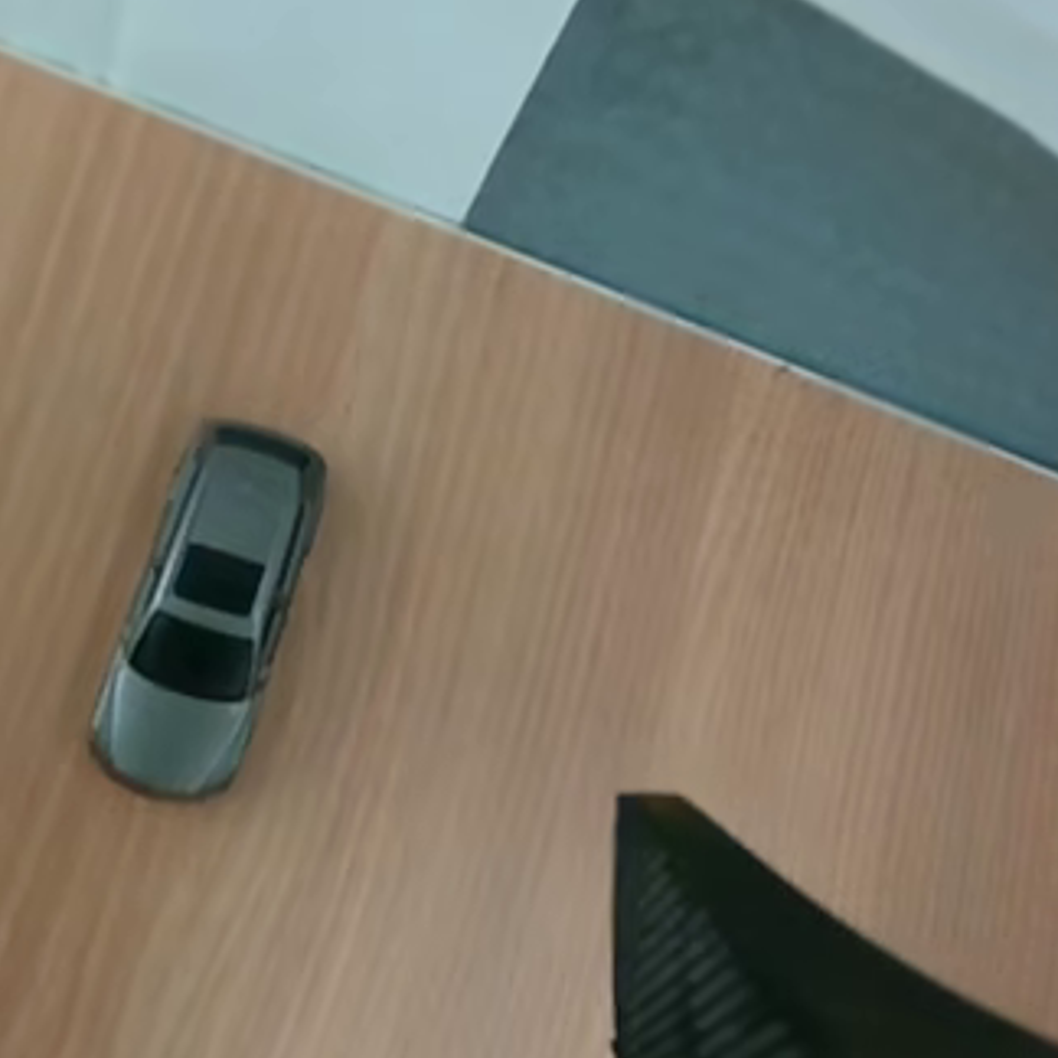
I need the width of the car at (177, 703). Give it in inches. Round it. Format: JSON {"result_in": 1}
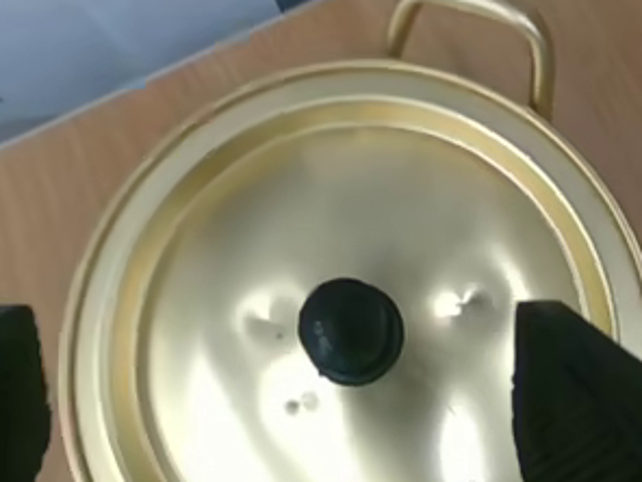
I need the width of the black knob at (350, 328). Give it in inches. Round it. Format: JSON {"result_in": 1}
